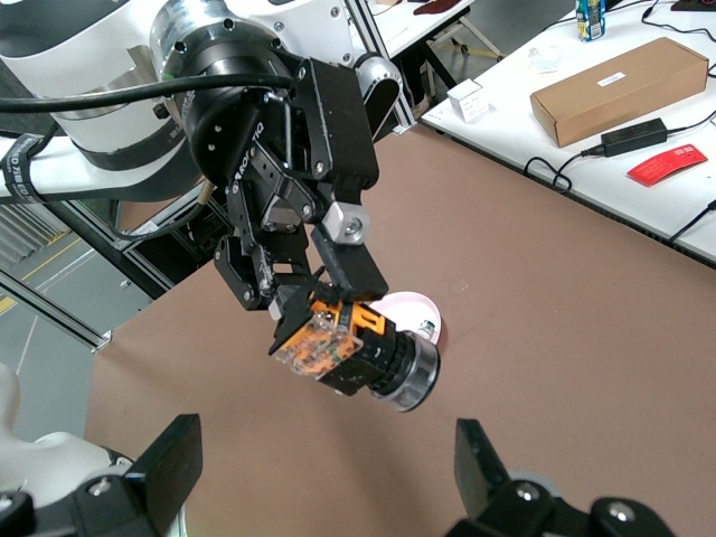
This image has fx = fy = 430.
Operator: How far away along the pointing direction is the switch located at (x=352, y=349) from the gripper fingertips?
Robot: 73 mm
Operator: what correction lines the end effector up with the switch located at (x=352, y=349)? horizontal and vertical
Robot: right 7 mm, then up 8 mm
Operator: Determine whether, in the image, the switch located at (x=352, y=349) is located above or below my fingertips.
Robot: above
